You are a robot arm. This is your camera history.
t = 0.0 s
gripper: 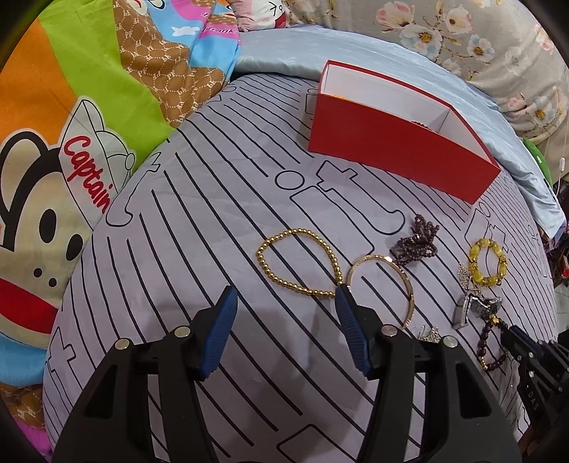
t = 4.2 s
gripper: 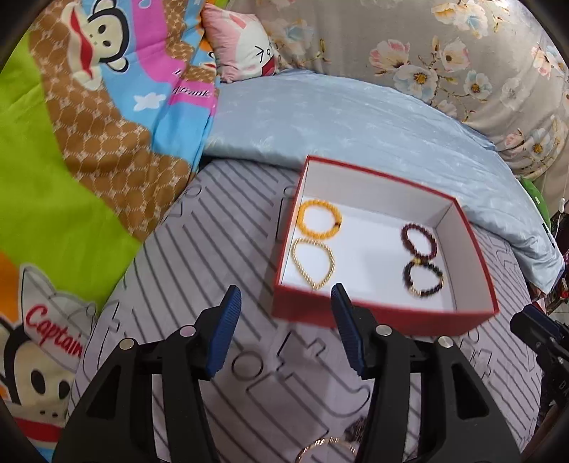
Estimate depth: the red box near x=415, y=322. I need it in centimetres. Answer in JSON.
{"value_cm": 14.6}
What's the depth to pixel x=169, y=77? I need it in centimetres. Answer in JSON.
{"value_cm": 32.5}
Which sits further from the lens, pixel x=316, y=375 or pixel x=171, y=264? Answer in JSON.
{"value": "pixel x=171, y=264"}
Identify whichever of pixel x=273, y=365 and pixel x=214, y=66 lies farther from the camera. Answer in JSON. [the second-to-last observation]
{"value": "pixel x=214, y=66"}
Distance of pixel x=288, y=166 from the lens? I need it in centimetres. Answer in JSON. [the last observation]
{"value_cm": 32.4}
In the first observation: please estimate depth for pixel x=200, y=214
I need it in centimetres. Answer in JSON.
{"value_cm": 16.2}
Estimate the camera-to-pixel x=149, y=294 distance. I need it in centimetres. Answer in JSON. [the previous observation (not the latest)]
{"value_cm": 12.6}
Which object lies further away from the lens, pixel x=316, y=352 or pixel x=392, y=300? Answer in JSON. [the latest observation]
{"value": "pixel x=392, y=300"}
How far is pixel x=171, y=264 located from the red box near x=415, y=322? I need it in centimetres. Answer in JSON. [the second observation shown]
{"value_cm": 23.9}
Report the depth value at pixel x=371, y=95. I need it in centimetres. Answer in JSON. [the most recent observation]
{"value_cm": 71.2}
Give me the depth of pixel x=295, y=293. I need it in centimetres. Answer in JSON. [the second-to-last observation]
{"value_cm": 13.8}
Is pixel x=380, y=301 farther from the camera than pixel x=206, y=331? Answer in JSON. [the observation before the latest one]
{"value": true}
